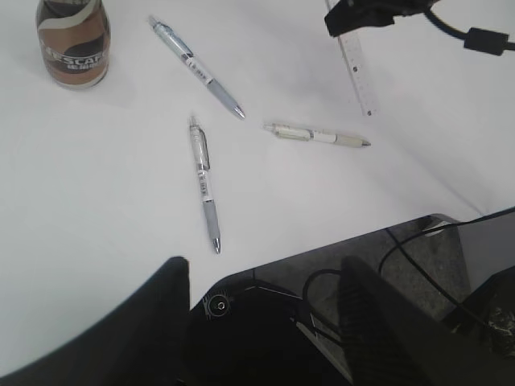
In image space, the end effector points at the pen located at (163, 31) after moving up.
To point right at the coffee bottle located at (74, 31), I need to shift 0.145 metres left and 0.069 metres up.
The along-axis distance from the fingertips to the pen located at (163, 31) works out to 0.363 metres.
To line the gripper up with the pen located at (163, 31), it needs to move 0.108 metres left.
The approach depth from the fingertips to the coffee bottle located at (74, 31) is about 0.225 metres.
